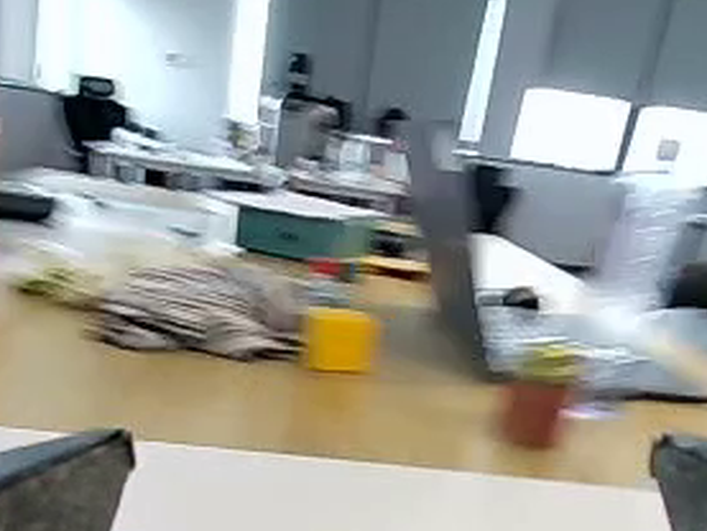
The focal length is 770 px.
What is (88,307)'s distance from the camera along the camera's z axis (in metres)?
0.656

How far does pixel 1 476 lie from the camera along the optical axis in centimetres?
6.9

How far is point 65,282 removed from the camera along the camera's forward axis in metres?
0.700

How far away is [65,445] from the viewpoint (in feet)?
0.271

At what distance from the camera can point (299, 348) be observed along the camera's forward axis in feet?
2.095

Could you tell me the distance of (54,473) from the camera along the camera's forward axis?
76mm

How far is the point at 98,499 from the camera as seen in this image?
8.6cm

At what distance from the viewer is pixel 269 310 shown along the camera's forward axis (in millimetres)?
682
